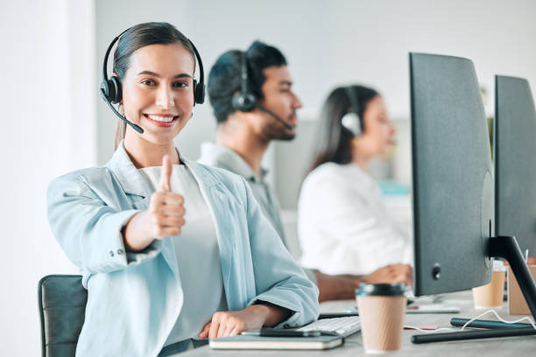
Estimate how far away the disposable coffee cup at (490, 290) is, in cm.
252.7
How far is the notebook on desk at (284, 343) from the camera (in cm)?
197.0
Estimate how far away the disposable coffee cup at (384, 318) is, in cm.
191.1
